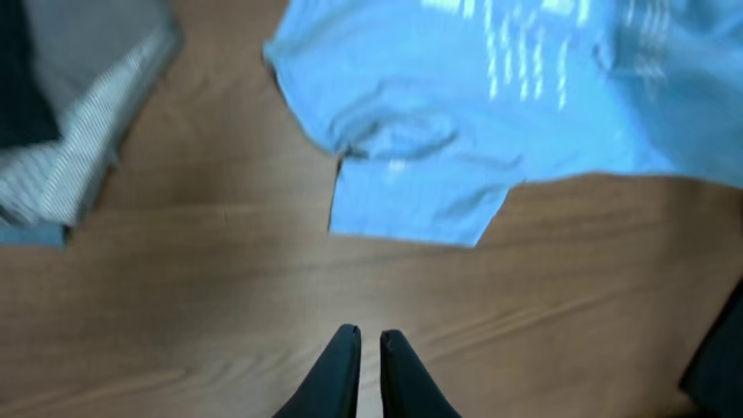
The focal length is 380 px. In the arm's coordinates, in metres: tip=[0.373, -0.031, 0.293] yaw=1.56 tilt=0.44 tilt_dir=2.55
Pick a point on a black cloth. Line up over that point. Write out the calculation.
Black cloth: at (27, 116)
Spot straight below the gripper: (297, 215)
Offset right in the image ~ -0.179 m
Offset up in the image ~ 0.079 m
Image right, in the arm's axes = (cos(yaw), sin(yaw)) = (cos(1.56), sin(1.56)) = (0.011, 1.000)
Image up, in the arm's axes = (-sin(yaw), cos(yaw)) = (-1.000, 0.011)
Move = offset right * image right + offset up * image up = -0.179 * (0.011, 1.000) + 0.079 * (-1.000, 0.011) = (-0.081, -0.178) m
Target = tip + move = (0.373, -0.031) + (-0.081, -0.178) = (0.292, -0.209) m
Distance to move = sqrt((-0.081)**2 + (-0.178)**2) = 0.196 m
Lined up already (within 0.02 m)? 0.196 >= 0.02, so no
